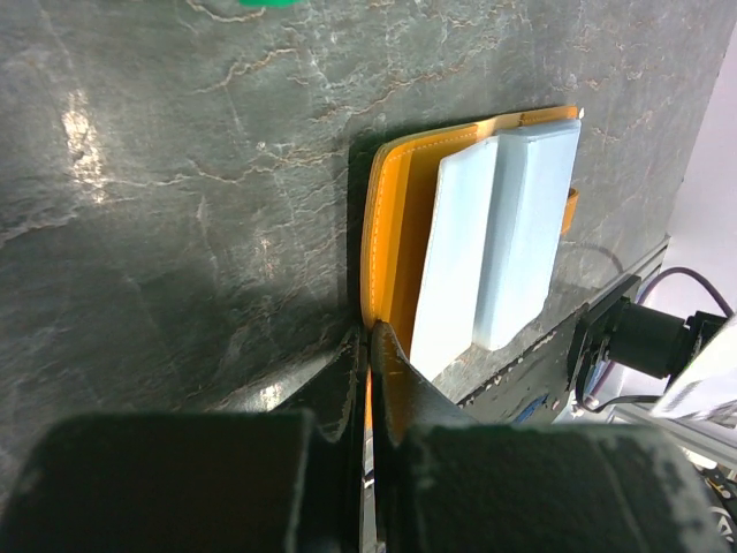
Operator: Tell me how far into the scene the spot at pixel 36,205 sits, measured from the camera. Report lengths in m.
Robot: Approximately 0.075 meters
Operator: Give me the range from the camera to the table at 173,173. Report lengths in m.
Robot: Approximately 0.090 meters
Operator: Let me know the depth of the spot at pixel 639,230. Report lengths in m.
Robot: Approximately 0.480 meters
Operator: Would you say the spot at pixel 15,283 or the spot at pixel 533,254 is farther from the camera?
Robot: The spot at pixel 533,254
